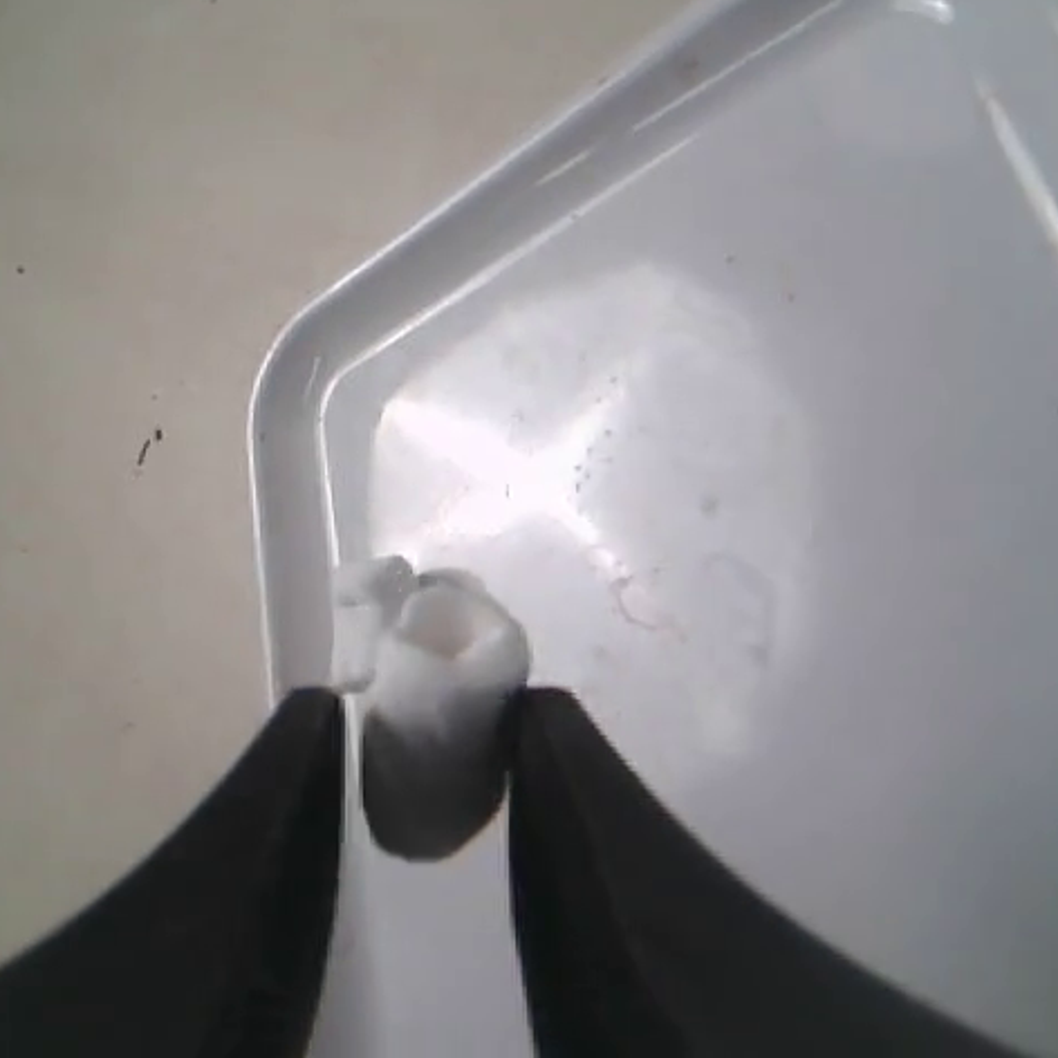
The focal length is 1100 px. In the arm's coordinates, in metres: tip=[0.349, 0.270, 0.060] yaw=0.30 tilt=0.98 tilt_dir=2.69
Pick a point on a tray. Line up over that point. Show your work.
Tray: pixel (758, 375)
Spot straight below the gripper: (762, 769)
Error right in the image: about 0.003 m
Error up in the image: about 0.063 m
Image right, in the arm's axes = (cos(yaw), sin(yaw)) = (cos(0.30), sin(0.30)) = (0.955, 0.296)
Image up, in the arm's axes = (-sin(yaw), cos(yaw)) = (-0.296, 0.955)
Move = error right * image right + error up * image up = 0.003 * (0.955, 0.296) + 0.063 * (-0.296, 0.955) = (-0.016, 0.061) m
New position = tip + move = (0.349, 0.270) + (-0.016, 0.061) = (0.333, 0.331) m
Distance to move = sqrt((-0.016)^2 + 0.061^2) = 0.063 m
Lined up before the move (within 0.02 m)? 0.063 >= 0.02, so no
